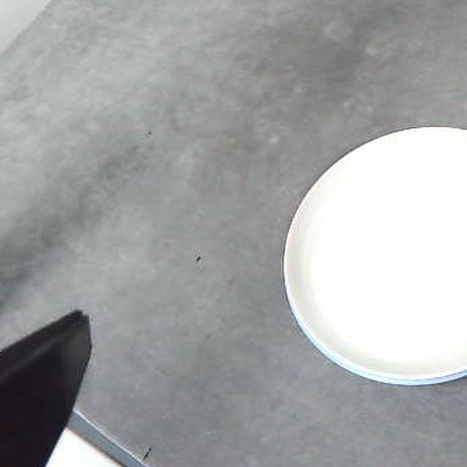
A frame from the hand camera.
Side of the white plate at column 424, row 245 with respect to the end effector: left or right?
right
How far must the jaws travel forward to reach the level of the white plate?
12.1 inches
